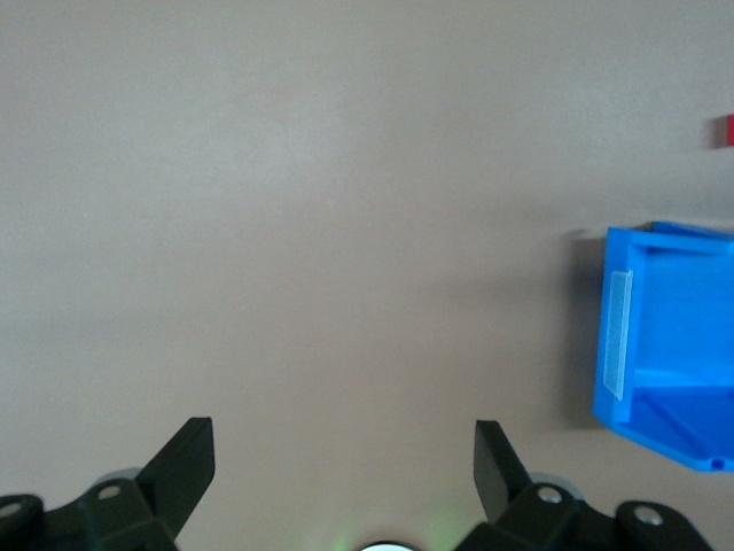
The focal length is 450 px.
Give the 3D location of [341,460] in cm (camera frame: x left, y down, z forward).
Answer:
(4.3, 26.7, 65.5)

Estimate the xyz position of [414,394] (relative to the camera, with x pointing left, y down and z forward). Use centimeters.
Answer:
(-6.2, 15.9, 62.2)

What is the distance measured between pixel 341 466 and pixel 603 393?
0.376 m

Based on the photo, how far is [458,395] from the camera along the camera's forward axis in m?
0.617

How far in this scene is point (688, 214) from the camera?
1.767ft

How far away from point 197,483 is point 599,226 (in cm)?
55.2

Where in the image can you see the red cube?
(732, 131)

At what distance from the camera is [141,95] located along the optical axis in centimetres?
56.1

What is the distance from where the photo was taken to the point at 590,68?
517 millimetres

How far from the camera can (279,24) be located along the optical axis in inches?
20.90

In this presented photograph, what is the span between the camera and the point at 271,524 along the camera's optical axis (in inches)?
27.24

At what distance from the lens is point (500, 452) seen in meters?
0.127

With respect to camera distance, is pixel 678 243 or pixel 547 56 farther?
pixel 547 56

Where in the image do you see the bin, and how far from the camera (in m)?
(668, 342), 0.569 m

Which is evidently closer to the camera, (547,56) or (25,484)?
(547,56)

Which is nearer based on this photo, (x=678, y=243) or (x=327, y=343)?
(x=678, y=243)

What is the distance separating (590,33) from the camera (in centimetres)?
51.0

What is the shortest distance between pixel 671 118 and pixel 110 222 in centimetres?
72.3

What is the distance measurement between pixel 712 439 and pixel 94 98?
843 millimetres
